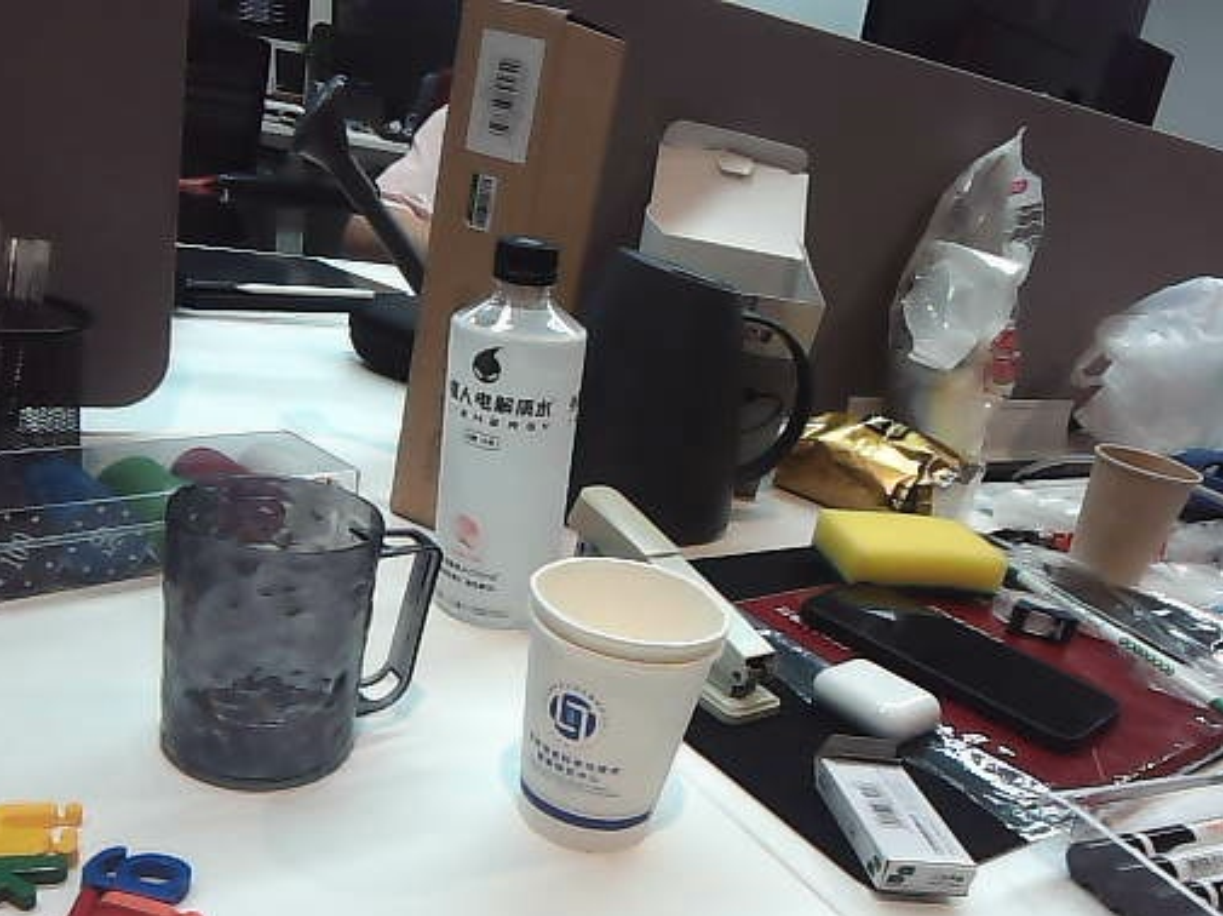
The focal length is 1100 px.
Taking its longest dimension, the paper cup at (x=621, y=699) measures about 10.7 centimetres.
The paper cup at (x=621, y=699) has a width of 6.2 centimetres.
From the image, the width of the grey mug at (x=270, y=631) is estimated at 10.0 centimetres.
